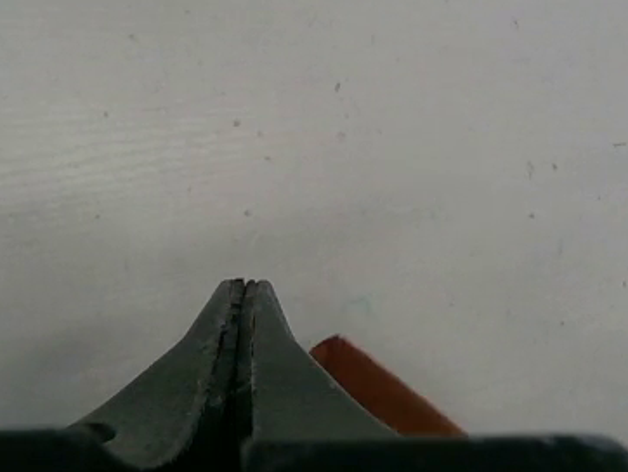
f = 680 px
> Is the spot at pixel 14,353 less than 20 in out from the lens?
yes
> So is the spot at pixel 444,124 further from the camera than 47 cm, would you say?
no
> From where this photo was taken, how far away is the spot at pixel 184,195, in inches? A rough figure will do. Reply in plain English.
In camera coordinates, the spot at pixel 184,195 has a depth of 9 in.
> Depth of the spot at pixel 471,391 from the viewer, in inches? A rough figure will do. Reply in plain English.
Seen from the camera, the spot at pixel 471,391 lies at a depth of 11 in.
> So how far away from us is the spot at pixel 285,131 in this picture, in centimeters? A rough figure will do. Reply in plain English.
The spot at pixel 285,131 appears at a camera distance of 24 cm.
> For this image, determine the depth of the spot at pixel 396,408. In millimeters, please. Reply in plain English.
The spot at pixel 396,408 appears at a camera distance of 220 mm.
